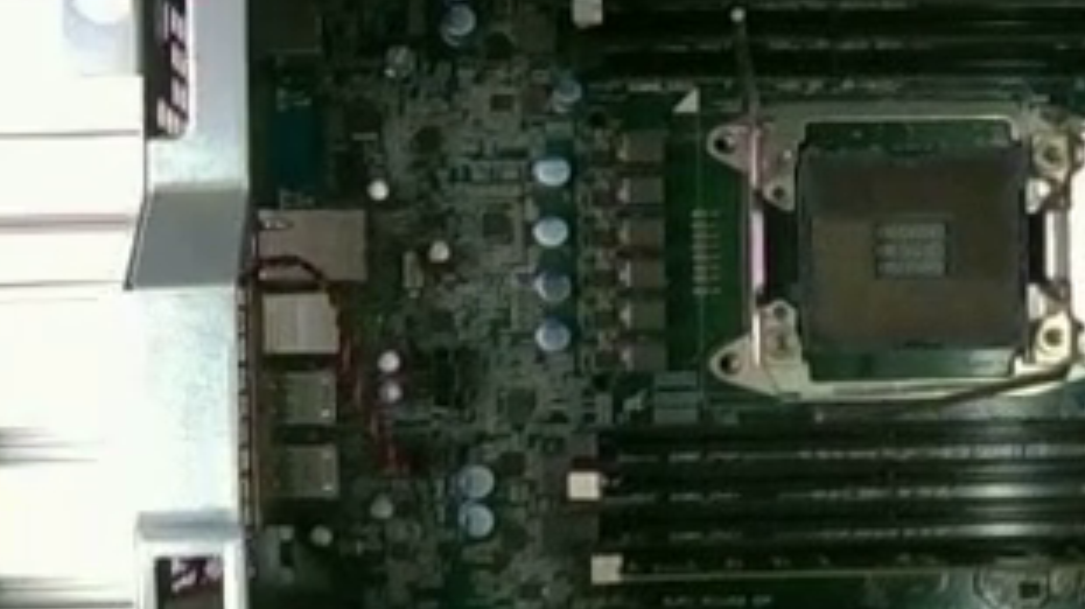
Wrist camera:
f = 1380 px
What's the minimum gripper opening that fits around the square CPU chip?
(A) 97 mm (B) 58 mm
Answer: B
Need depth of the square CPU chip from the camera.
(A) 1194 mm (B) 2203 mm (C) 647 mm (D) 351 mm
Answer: D
